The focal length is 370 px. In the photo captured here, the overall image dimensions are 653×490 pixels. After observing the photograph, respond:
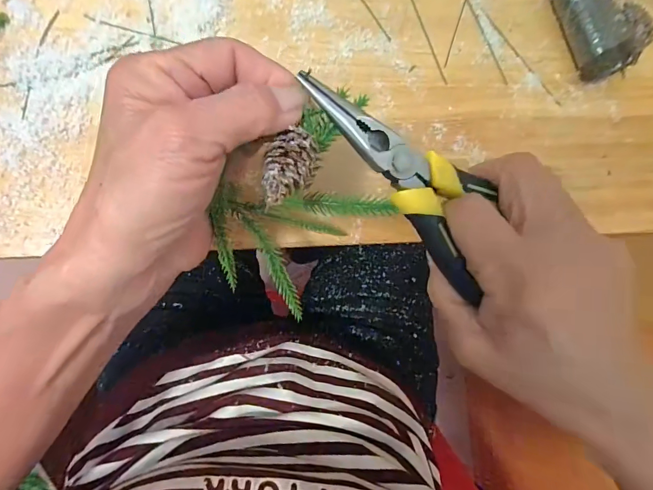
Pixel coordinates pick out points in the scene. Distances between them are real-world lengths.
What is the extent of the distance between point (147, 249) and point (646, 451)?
229 mm

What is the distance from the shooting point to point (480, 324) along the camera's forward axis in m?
0.175

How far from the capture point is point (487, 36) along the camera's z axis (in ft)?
0.897

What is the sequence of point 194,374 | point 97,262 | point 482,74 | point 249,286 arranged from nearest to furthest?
point 97,262 → point 482,74 → point 194,374 → point 249,286

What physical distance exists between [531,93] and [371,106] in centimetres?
12.8

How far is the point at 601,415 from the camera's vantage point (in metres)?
0.160

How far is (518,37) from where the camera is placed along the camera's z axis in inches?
10.87

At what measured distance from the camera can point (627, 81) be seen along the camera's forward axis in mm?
286

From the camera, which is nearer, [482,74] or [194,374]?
[482,74]

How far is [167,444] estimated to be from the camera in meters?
0.259

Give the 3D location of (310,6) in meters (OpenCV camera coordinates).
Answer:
(-0.011, -0.168, 0.255)

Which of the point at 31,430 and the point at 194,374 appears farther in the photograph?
the point at 194,374

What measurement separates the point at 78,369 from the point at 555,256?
219 millimetres

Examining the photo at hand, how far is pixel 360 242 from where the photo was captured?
261 mm

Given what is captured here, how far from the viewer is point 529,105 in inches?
10.97

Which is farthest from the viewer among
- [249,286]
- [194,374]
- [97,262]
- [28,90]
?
[249,286]

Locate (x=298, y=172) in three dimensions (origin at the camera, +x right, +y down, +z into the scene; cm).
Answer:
(-1.1, -3.0, 15.3)

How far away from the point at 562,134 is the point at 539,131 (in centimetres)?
1.9

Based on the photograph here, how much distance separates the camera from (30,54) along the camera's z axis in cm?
23.0

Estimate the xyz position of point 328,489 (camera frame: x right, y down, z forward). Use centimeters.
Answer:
(0.1, 13.7, 22.0)

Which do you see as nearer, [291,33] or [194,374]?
[291,33]

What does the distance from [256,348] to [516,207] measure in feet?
0.792

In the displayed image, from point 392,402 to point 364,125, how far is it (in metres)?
0.268
